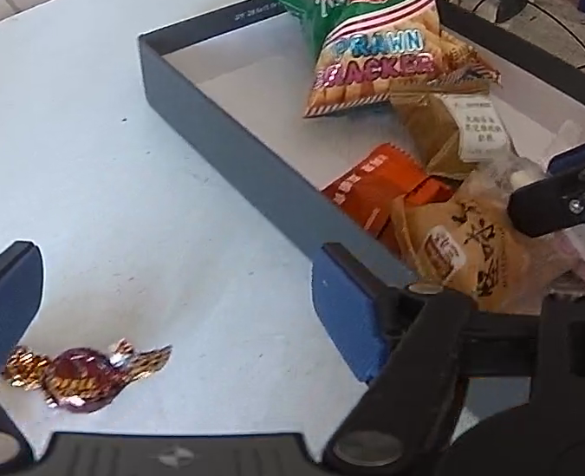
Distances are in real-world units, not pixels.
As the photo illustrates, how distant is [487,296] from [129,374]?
0.123 metres

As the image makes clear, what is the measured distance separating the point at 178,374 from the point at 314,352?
0.050 metres

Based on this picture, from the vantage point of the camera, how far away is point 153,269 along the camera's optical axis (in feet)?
0.870

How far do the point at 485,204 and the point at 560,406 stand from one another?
6.28 inches

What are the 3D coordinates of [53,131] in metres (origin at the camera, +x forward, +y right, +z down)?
(0.324, -0.126, -0.055)

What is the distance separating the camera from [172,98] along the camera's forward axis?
309 mm

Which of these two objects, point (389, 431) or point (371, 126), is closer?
point (389, 431)

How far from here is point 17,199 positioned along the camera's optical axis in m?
0.286

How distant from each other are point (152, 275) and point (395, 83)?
0.477 feet

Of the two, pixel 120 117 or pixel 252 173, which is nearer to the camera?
pixel 252 173

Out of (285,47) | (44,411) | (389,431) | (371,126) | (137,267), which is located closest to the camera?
(389,431)

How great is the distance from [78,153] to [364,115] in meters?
0.150

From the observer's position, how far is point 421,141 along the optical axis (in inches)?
11.72

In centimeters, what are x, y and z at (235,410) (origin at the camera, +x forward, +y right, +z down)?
(22.3, -1.8, 6.1)

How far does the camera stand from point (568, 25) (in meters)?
1.197

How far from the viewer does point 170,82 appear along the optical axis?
11.92 inches

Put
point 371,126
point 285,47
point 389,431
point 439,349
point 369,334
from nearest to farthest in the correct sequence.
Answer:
point 389,431
point 439,349
point 369,334
point 371,126
point 285,47

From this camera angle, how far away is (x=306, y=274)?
268 millimetres

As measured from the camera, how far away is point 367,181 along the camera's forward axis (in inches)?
10.66

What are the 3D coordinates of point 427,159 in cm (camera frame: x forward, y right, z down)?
(29.6, 6.3, -3.5)

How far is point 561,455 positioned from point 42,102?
0.340 m

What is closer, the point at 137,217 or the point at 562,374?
the point at 562,374

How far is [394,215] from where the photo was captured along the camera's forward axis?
0.791 ft
